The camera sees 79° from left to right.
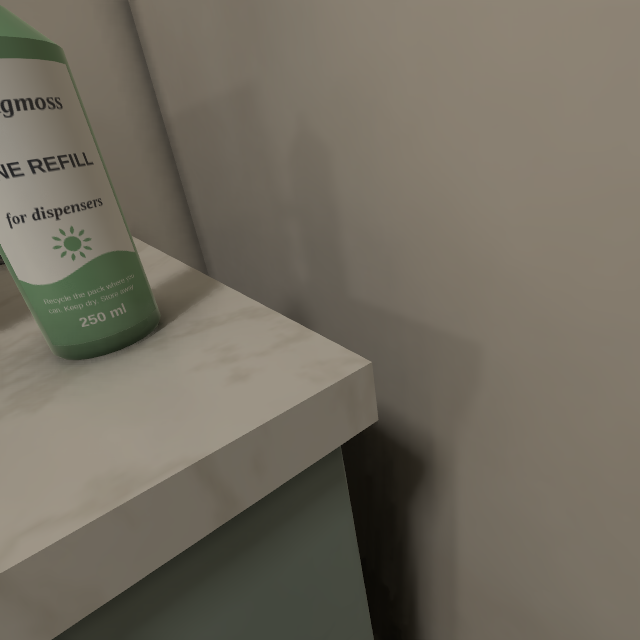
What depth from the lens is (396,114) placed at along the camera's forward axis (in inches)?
8.50

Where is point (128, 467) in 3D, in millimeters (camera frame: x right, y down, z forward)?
(-61, 47, 124)

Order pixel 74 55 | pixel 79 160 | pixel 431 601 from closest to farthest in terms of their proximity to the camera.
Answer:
pixel 79 160 → pixel 431 601 → pixel 74 55

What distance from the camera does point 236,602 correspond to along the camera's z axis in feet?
0.561

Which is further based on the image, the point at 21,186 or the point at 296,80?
the point at 296,80

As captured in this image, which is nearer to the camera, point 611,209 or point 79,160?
point 611,209

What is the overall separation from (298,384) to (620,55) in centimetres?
16.1

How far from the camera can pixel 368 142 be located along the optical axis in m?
0.240

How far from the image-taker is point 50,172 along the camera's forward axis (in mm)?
164

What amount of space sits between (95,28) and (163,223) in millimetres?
232

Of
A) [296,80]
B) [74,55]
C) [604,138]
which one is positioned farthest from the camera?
[74,55]

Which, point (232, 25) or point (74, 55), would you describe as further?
point (74, 55)

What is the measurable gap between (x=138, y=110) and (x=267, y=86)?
29.5 cm

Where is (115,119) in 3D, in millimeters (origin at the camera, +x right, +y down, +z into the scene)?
(-260, -254, 494)

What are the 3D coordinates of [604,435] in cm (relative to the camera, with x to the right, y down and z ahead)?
(13.7, 5.6, 18.8)

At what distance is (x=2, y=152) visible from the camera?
0.155 meters

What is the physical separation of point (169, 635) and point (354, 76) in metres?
0.290

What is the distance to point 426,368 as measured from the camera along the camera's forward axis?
0.275 m

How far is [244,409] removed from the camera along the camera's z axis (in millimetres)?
141

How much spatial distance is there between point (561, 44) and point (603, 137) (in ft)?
0.124

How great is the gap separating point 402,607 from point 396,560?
9.1cm

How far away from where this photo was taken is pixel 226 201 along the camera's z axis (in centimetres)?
45.2

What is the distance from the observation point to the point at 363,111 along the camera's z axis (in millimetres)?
234
